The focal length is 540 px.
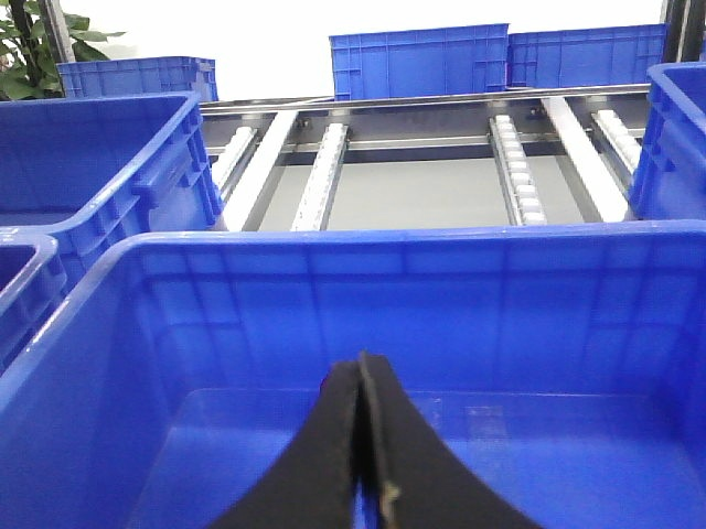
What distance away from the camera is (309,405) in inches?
18.28

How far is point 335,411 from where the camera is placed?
0.090 metres

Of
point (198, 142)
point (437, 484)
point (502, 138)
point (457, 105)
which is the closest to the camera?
point (437, 484)

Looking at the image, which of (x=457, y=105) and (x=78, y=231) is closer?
(x=78, y=231)

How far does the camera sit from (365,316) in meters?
0.420

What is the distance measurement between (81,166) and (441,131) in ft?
2.041

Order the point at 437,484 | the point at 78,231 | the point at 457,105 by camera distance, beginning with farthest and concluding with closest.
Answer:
the point at 457,105
the point at 78,231
the point at 437,484

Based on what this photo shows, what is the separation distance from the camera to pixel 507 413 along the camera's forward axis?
0.441 meters

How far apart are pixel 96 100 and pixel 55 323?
45.8 cm

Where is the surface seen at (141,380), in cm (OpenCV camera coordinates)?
(-15.8, 9.8, 41.6)

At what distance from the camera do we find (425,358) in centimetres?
44.0

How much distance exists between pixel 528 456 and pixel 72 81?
5.886 ft

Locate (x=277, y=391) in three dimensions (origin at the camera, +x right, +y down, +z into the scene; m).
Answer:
(-0.063, 0.123, 0.479)

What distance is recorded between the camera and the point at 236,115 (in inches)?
41.16

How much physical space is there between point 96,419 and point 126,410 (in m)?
0.036

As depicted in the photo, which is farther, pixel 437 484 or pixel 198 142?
pixel 198 142

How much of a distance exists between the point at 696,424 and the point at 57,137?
0.771 meters

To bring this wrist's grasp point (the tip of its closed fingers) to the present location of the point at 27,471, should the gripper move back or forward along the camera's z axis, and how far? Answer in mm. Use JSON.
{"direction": "forward", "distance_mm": 179}

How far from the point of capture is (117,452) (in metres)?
0.380

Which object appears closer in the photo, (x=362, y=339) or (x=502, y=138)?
(x=362, y=339)

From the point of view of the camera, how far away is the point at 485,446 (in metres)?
0.420

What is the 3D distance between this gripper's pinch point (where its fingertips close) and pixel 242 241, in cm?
29.0

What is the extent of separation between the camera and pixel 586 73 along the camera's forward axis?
64.15 inches

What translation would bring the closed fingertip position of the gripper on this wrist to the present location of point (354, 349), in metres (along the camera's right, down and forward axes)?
(0.001, 0.048, 0.326)

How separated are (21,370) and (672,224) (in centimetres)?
40.8

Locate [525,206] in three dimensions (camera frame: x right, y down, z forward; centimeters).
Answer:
(23.1, -6.0, 71.3)

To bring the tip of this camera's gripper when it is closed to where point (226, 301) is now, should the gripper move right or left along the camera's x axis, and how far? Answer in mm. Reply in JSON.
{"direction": "left", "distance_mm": 99}
